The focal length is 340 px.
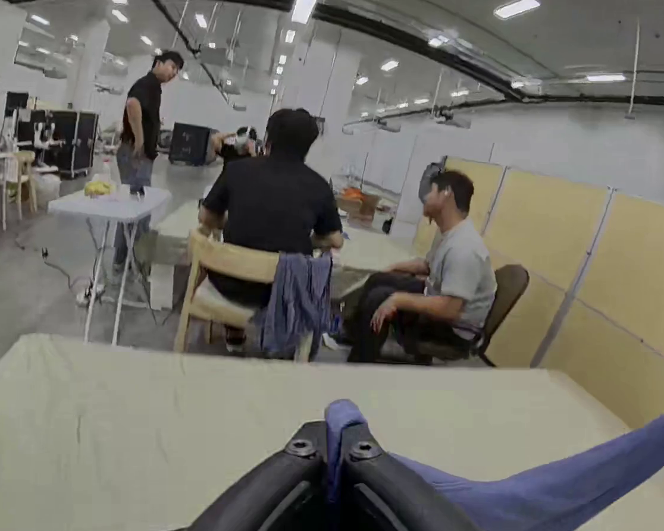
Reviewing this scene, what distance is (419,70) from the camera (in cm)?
697.9

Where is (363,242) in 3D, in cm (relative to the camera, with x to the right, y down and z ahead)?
(24.3, -18.2, 262.7)

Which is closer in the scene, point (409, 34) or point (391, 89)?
point (409, 34)

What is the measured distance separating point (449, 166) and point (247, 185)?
2475mm

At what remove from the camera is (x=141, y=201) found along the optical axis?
1.38 metres

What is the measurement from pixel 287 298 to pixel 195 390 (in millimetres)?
477

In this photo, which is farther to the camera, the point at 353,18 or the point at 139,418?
the point at 353,18

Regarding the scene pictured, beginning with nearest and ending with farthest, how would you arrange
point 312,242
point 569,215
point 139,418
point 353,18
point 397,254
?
point 139,418, point 312,242, point 569,215, point 397,254, point 353,18

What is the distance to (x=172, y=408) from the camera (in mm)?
645

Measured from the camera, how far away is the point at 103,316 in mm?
1656

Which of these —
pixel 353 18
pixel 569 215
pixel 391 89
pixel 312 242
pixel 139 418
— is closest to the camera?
pixel 139 418

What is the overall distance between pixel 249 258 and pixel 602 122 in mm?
8302

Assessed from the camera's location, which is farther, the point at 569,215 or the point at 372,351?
the point at 569,215

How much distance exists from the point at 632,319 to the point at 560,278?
54.4 cm

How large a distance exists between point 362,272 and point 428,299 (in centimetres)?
67.0

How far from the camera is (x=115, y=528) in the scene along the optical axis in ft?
1.15

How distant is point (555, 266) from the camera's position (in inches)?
68.92

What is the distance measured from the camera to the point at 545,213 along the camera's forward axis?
1899 millimetres

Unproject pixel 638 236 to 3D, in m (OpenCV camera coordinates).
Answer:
(1.526, -0.163, 1.229)

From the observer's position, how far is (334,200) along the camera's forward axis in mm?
1358

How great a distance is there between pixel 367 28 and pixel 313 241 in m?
5.56

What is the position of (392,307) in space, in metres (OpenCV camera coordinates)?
(0.252, 0.176, 1.392)

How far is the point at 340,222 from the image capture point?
138.4 cm
